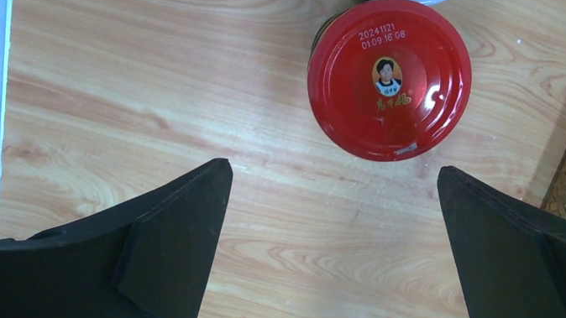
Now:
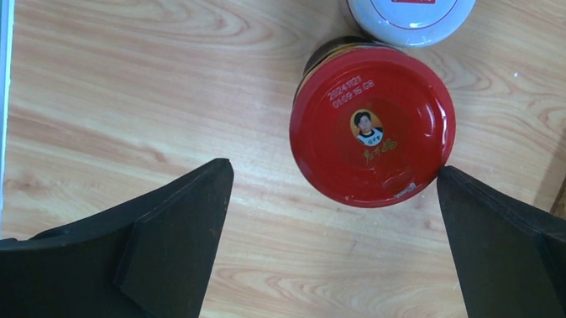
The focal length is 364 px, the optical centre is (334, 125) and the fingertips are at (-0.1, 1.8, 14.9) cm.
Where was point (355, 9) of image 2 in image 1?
out of view
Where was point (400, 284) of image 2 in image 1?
[403, 255]
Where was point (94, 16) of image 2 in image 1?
out of view
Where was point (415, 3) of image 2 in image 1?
out of view
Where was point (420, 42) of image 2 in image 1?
[427, 0]
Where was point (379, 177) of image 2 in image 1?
[386, 129]
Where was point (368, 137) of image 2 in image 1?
[386, 86]
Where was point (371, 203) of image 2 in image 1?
[378, 156]
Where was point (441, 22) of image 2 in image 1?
out of view
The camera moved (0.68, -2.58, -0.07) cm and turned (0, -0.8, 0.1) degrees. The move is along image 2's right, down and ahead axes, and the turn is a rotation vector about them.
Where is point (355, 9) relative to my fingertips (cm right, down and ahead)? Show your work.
Match in image 1: out of view, so can't triangulate
Depth ≈ 16.9 cm
Right of the camera = (x − centre x) × depth ÷ focal length = (355 − 334) × 16.9 ÷ 364 = 1.0 cm
Down from the camera = (y − centre y) × depth ÷ focal length = (9 − 125) × 16.9 ÷ 364 = -5.4 cm
From the fingertips = (right, down, depth) − fingertips = (1.0, -5.4, 16.9) − (-0.1, 1.8, 14.9) = (1.1, -7.2, 2.0) cm
Between the fingers? no
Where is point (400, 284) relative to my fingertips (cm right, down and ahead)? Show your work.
Match in image 1: (403, 255)
Lens distortion: small
Without the rotation = (403, 255) rotated by (0, 0.8, -0.1) degrees = (409, 255)
Shift in y = 255 − 284 = -29 px
Pixels from centre = 255 − 125 = 130 px
Depth = (focal length × move down − pixels from centre × move ahead) ÷ shift = (364 × (-2.58) − 130 × (-0.07)) ÷ (-29) = (-939.12 − (-9.1)) ÷ (-29) = -930.02 ÷ (-29) = 32.1 cm
Right of the camera = (x − centre x) × depth ÷ focal length = (400 − 334) × 32.1 ÷ 364 = 5.8 cm
Down from the camera = (y − centre y) × depth ÷ focal length = (284 − 125) × 32.1 ÷ 364 = 14.0 cm
From the fingertips = (right, down, depth) − fingertips = (5.8, 14.0, 32.1) − (-0.1, 1.8, 14.9) = (5.9, 12.2, 17.2) cm
Between the fingers? no
